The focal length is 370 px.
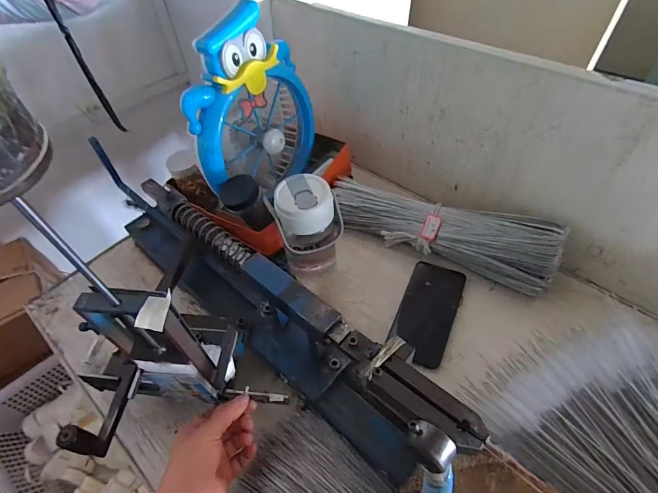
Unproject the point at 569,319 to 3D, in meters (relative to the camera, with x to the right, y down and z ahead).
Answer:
(0.293, 0.090, 0.463)

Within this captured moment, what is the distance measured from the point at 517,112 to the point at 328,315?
36.8cm

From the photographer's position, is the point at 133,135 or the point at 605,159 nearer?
the point at 605,159

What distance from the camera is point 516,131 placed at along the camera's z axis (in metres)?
0.520

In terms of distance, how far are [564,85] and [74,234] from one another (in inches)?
40.42

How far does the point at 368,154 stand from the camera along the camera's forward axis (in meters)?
0.726

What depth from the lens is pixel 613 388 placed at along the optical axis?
40.2 cm

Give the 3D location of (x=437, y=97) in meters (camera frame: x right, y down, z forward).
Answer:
(0.157, -0.216, 0.568)

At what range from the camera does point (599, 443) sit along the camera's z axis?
0.387 m

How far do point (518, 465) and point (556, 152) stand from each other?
14.89 inches

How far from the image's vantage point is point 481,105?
52.8 centimetres

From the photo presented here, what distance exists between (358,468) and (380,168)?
50.9 centimetres

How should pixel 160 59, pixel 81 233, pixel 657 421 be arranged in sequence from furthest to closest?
pixel 81 233
pixel 160 59
pixel 657 421

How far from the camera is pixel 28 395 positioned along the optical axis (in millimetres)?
661

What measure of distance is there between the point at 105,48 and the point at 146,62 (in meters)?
0.093

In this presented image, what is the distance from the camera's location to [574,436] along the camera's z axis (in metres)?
0.390

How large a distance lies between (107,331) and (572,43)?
1176 mm

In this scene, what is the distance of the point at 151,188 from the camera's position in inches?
20.52

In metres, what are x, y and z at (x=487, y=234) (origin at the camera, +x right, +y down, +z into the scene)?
(0.226, -0.016, 0.548)

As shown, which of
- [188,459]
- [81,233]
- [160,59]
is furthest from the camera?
[81,233]

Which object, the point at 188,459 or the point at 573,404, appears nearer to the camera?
the point at 188,459

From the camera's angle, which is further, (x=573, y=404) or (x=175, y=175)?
(x=175, y=175)

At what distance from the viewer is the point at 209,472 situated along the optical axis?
342 millimetres
